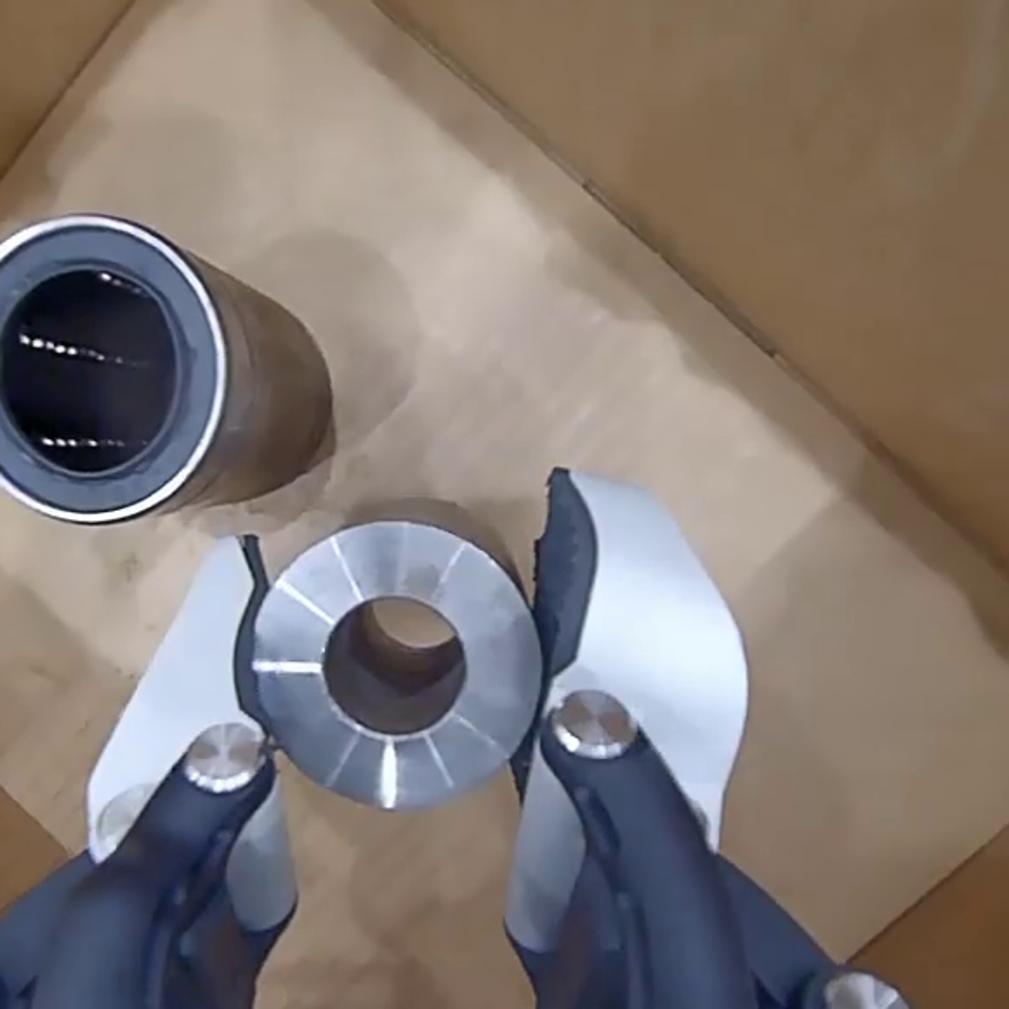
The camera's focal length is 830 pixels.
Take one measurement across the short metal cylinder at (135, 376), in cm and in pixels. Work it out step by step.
Actual size ≈ 4.8 cm
Edge pixels: (108, 216), (159, 508)
Size in the image = √((159 − 108)² + (508 − 216)²) = 296 px
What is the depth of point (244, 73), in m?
0.20
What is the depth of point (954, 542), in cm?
18.0
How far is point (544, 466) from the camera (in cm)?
19.4
